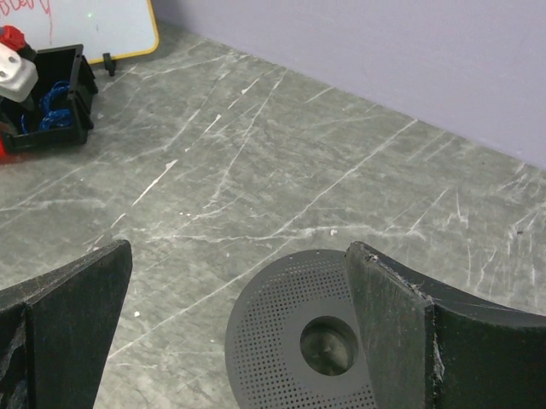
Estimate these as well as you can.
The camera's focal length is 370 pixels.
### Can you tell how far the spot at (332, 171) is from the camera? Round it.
55 centimeters

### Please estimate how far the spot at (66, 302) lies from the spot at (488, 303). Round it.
11 centimeters

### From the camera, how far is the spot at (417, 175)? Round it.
54 centimeters

